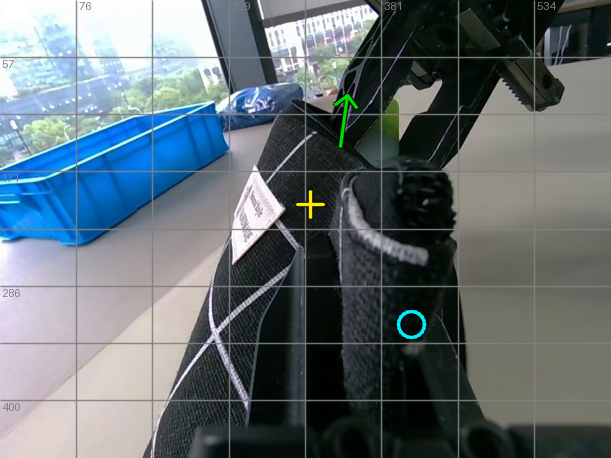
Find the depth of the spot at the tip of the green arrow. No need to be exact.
14 cm
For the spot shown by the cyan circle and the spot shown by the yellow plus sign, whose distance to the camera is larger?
the spot shown by the yellow plus sign
